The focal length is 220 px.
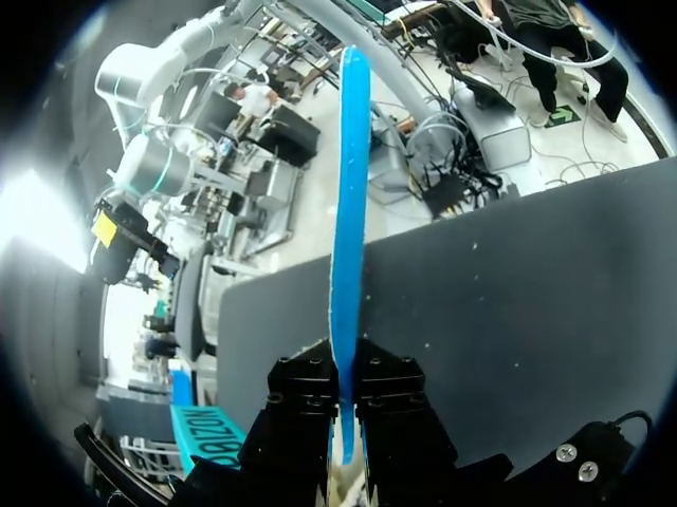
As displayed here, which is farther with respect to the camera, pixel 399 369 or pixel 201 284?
pixel 201 284

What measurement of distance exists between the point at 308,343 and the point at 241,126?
2.23m

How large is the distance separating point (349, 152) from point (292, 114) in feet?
7.59

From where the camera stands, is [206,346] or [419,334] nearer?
[419,334]

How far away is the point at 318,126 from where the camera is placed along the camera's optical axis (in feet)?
7.04

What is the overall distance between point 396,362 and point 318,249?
4.763ft

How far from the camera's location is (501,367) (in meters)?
0.13

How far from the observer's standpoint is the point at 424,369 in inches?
7.03

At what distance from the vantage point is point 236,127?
6.012 ft

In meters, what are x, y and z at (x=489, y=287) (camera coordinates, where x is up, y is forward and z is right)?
(-0.023, 0.161, 0.122)

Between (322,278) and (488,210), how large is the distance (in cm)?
22.4

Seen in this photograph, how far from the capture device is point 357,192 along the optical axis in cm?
6.7

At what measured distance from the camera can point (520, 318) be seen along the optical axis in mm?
134

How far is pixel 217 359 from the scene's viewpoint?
21.33 inches

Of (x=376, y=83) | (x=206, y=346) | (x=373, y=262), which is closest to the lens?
(x=373, y=262)

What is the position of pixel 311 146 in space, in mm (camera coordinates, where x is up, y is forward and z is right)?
(1091, 1931, -322)

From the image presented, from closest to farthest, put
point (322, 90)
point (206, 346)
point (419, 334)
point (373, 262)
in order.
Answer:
point (419, 334) → point (373, 262) → point (206, 346) → point (322, 90)

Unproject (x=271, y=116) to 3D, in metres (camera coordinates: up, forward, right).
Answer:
(1.281, 1.619, -0.659)

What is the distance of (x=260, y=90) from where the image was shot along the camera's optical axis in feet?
6.01

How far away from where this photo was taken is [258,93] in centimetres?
181.3

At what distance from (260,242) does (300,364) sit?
2.13 meters

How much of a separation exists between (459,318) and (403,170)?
82.5cm

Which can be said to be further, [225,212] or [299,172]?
[225,212]
